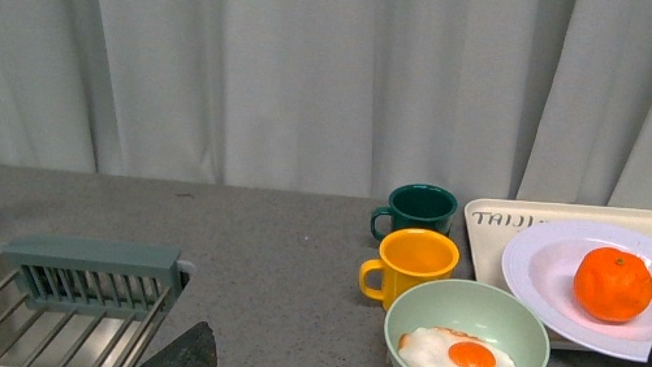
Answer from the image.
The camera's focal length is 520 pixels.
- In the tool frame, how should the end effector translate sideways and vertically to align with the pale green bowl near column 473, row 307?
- right by 0.075 m, down by 0.218 m
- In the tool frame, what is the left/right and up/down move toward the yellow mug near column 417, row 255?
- right by 0.027 m, down by 0.202 m
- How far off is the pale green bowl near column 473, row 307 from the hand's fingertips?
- 0.381 m
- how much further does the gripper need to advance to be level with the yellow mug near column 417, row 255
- 0.370 m
